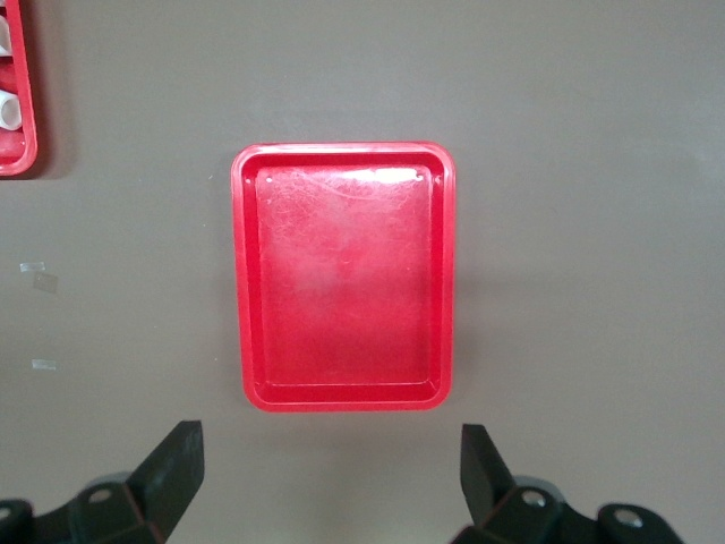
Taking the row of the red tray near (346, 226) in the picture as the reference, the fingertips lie below it.
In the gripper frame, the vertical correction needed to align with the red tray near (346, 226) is 7.4 cm up.
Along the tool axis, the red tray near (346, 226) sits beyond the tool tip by 39.8 cm.
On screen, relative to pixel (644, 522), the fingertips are higher.
